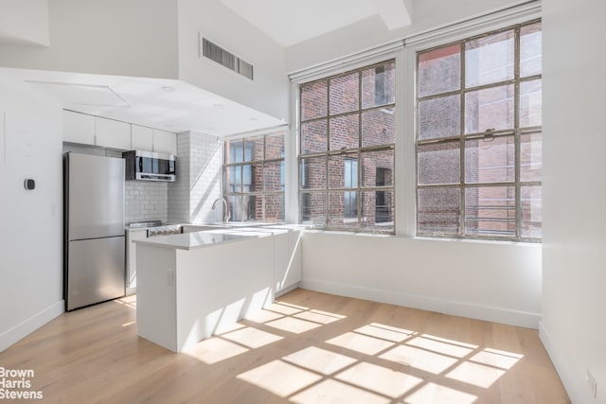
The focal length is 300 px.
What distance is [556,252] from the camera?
2.20 m

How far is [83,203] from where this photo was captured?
3.53 metres

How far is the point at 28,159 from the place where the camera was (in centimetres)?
290

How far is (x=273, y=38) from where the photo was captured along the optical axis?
4.05m

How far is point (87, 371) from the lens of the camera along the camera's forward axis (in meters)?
2.19

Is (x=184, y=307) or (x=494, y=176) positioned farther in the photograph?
(x=494, y=176)

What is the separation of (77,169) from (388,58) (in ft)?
12.9

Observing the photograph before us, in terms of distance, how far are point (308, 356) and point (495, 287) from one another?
199 cm

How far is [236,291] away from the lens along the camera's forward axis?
3.01m

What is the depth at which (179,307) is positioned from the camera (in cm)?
242

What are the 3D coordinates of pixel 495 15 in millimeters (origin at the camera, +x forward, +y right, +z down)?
(2971, 1924, -1863)

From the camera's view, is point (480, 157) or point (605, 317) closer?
point (605, 317)

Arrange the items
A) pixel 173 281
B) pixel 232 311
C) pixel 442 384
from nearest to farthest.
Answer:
pixel 442 384, pixel 173 281, pixel 232 311

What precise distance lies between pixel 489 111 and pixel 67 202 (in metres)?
4.74

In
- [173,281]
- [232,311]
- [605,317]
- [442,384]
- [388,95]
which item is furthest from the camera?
[388,95]

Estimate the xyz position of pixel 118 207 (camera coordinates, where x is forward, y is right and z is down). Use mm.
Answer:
(3861, -2391, 74)

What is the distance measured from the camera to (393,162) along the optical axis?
11.9 ft

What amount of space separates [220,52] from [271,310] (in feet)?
9.52

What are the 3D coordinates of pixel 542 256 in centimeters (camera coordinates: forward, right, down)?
(263, 212, 49)

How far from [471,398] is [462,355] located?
22.2 inches

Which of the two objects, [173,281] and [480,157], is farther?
[480,157]

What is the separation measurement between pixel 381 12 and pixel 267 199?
288 centimetres

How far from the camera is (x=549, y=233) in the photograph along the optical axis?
2340mm
